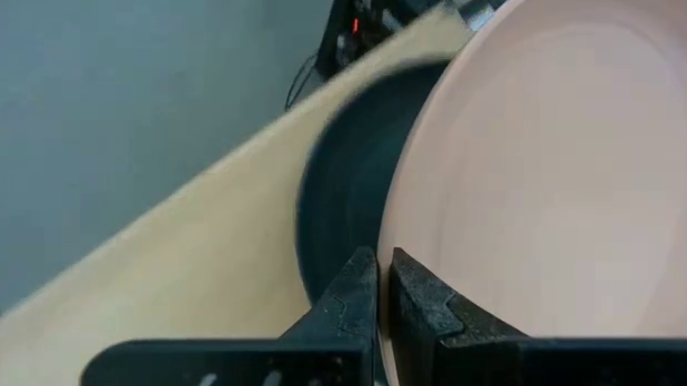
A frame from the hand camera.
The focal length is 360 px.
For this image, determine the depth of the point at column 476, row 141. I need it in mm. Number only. 122
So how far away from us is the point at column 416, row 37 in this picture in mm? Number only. 231
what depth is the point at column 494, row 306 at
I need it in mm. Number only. 134
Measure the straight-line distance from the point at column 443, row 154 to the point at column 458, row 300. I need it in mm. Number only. 60
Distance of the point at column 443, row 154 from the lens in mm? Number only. 116
